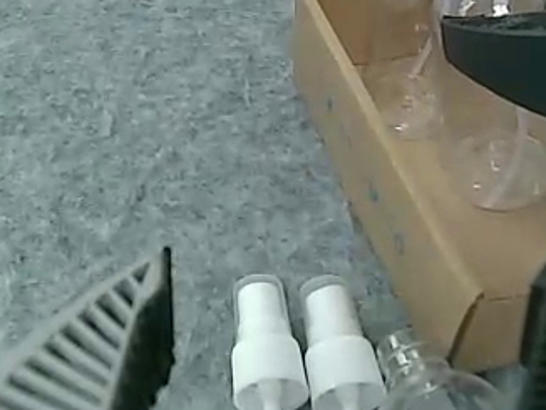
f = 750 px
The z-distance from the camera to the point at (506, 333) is 9.9 inches.
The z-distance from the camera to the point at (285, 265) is 12.2 inches.
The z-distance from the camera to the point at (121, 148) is 13.6 inches.
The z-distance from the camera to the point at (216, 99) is 14.4 inches.
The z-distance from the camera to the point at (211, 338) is 11.6 inches.
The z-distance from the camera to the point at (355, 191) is 12.5 inches.
